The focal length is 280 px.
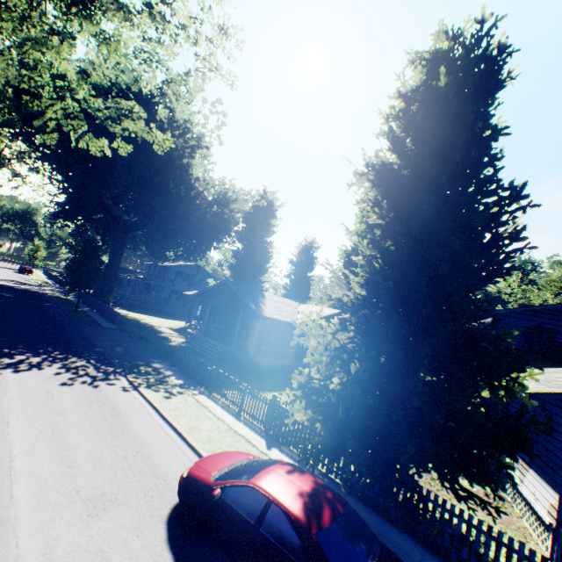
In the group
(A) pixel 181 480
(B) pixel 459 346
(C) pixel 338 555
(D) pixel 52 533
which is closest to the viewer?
(C) pixel 338 555

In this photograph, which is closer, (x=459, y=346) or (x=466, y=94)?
(x=459, y=346)

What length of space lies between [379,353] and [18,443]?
10373 mm

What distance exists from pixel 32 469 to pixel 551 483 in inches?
561

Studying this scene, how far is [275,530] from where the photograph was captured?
4.95m

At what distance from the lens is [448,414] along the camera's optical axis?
7.72 meters

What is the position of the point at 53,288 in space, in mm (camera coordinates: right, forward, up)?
(-35884, 44250, -1175)

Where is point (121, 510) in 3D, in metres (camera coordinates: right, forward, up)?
(-3.44, 6.06, -4.95)

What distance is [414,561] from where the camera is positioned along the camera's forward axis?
6578mm

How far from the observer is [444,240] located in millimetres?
7305

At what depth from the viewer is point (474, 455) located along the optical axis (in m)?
6.54

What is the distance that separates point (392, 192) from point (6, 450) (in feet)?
43.2

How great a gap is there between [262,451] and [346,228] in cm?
3330

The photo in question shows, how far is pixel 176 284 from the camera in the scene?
51500 millimetres

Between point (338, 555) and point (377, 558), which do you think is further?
point (377, 558)

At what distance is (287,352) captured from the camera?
25.8 meters

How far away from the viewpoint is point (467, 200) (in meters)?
8.09

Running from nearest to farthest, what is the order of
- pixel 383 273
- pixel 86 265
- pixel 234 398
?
pixel 383 273, pixel 234 398, pixel 86 265

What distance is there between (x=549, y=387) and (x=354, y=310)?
6.46 m

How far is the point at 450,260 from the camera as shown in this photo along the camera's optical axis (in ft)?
23.1

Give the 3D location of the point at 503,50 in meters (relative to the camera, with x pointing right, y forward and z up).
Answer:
(6.46, 8.15, 6.68)

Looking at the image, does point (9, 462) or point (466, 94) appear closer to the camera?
point (9, 462)

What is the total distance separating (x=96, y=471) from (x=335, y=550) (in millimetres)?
6041
